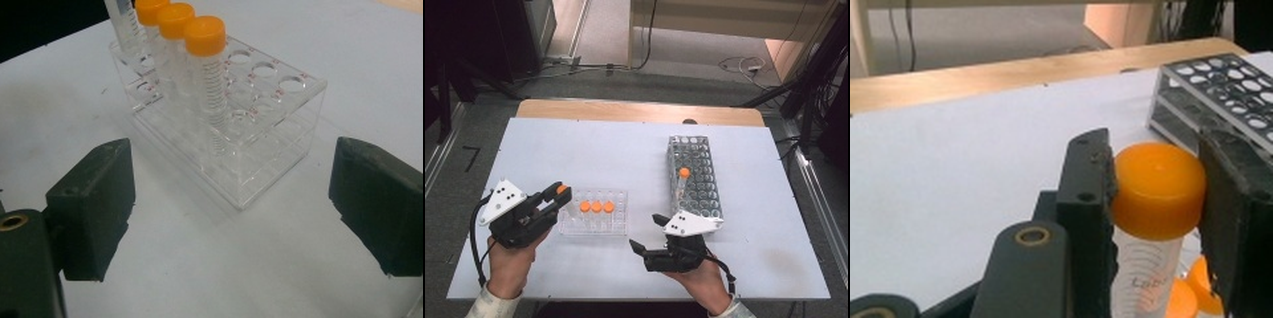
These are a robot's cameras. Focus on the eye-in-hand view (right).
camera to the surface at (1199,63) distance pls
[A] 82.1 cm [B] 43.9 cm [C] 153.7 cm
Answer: B
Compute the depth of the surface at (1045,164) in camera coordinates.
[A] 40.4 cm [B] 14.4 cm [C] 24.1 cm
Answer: A
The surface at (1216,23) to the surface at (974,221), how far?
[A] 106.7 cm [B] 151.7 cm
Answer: B
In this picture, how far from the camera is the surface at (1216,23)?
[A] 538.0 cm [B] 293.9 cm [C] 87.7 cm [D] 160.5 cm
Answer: D
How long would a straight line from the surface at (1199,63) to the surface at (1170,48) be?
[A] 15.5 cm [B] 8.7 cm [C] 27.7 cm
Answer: C
